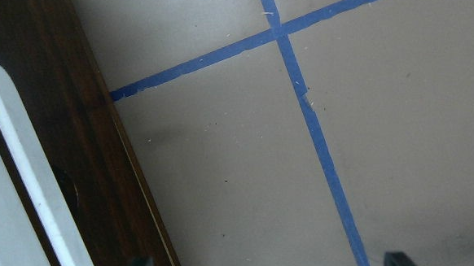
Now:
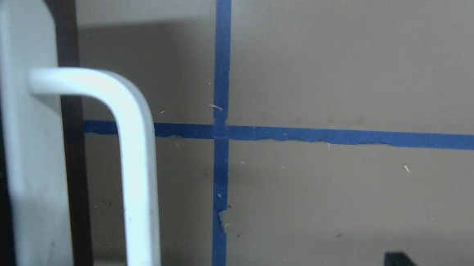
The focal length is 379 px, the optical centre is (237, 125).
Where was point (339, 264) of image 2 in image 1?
[417, 99]
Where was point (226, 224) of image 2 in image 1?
[311, 104]
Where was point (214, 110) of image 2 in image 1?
[267, 16]
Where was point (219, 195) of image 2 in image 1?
[297, 82]
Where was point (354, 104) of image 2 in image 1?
out of view
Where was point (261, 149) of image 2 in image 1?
[316, 31]
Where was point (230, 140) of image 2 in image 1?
[289, 34]
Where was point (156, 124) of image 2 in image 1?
[227, 47]
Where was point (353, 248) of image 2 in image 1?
[423, 80]
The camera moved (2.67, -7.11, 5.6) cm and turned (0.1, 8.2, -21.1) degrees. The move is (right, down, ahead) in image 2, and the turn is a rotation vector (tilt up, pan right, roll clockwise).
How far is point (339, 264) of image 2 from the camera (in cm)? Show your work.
Same point in image 1: (417, 99)
Lens distortion: small
Without the rotation = (417, 99) rotated by (-0.1, -8.2, 21.1) degrees = (353, 154)
Disparity in y = 154 - 264 = -110 px
Pixels from centre = 154 - 125 = 29 px
Depth = (focal length * move down - pixels from centre * move ahead) / disparity = (379 * (-7.11) - 29 * 5.6) / (-110) = (-2694.69 - 162.4) / (-110) = -2857.09 / (-110) = 26.0 cm
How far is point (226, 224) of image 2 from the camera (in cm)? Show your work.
Same point in image 1: (311, 104)
Lens distortion: small
Without the rotation = (311, 104) rotated by (-0.1, -8.2, 21.1) degrees = (259, 123)
Disparity in y = 123 - 224 = -101 px
Pixels from centre = 123 - 125 = -2 px
Depth = (focal length * move down - pixels from centre * move ahead) / disparity = (379 * (-7.11) - (-2) * 5.6) / (-101) = (-2694.69 - (-11.2)) / (-101) = -2683.49 / (-101) = 26.6 cm
